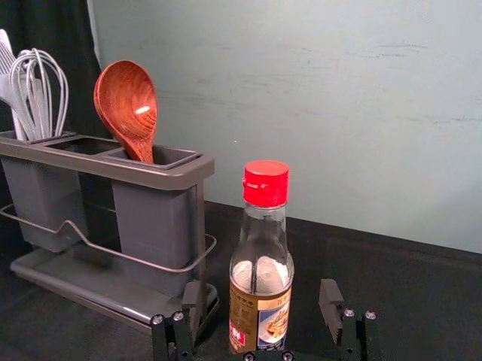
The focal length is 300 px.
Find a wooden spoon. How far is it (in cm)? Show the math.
Pixel: (127, 104)
Opposite edges: (125, 60), (125, 151)
Size in pixels = 151 - 60 = 91 px
True size ≈ 7.6 cm
Depth = focal length * true size / size in pixels = 300 * 7.6 / 91 = 25.1 cm
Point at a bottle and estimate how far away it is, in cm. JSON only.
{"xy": [260, 263], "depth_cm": 19.9}
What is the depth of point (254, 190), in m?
0.19
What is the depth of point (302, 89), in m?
0.72
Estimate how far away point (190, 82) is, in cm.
82.4
